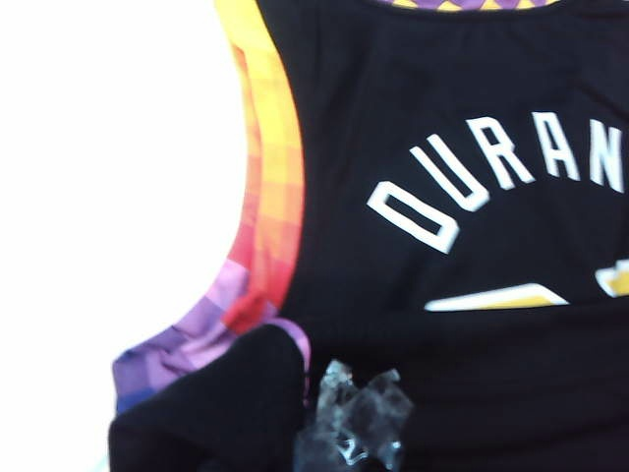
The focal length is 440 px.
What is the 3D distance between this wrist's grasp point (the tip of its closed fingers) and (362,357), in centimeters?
8.5

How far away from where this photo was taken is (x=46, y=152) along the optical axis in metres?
0.20

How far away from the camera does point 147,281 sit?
18.4 centimetres

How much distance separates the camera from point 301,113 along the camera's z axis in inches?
9.06

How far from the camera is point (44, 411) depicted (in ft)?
0.52

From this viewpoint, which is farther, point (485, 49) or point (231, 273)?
point (485, 49)

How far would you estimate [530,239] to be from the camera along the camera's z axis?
0.734 feet

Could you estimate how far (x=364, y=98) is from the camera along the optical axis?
24.2 cm

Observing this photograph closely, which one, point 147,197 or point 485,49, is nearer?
point 147,197

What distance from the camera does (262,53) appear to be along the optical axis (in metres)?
0.24

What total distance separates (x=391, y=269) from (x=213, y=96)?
4.89 inches

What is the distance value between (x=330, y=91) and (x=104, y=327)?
0.16m

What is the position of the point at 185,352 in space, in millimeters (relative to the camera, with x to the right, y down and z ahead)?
(-52, 44, 169)

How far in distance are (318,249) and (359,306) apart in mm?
30

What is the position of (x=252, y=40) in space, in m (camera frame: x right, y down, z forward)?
(-0.038, -0.105, 0.239)

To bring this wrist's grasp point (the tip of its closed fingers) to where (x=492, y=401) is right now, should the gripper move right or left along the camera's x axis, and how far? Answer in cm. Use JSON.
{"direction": "right", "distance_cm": 7.9}

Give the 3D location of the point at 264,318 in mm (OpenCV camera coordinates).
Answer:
(-23, 32, 179)

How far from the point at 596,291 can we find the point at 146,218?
214 mm

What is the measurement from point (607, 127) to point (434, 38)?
0.381ft

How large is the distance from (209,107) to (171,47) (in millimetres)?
42

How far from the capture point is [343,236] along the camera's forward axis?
203 mm

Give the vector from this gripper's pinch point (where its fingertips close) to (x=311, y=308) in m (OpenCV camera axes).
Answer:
(0.004, -0.008, 0.089)

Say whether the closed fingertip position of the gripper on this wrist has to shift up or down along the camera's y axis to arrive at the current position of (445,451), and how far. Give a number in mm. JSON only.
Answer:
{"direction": "down", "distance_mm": 44}

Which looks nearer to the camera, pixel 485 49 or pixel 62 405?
pixel 62 405

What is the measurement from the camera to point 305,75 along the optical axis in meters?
0.24
